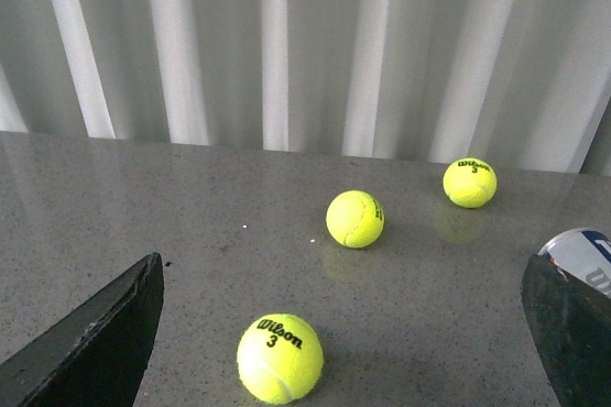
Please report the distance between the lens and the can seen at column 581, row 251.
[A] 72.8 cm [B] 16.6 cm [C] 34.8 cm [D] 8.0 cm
[C] 34.8 cm

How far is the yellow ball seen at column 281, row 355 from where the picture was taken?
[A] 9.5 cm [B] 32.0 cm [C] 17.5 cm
[B] 32.0 cm

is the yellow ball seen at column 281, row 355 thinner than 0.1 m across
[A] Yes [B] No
[A] Yes

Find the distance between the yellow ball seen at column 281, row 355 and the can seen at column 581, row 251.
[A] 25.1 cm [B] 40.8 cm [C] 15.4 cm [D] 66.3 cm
[A] 25.1 cm

